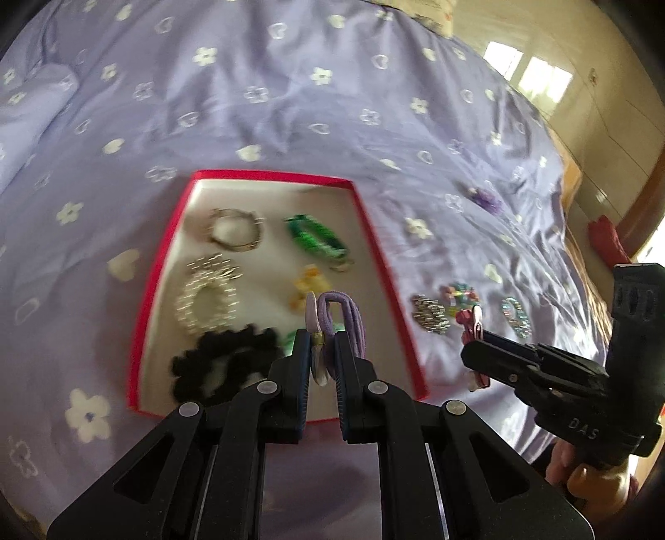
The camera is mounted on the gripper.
pixel of the black scrunchie: (220, 364)
distance camera to the spot at (372, 217) (centimetres): 33.3
yellow clip pixel: (310, 285)
the red-rimmed tray near (373, 247) camera range (centimetres): 26.3
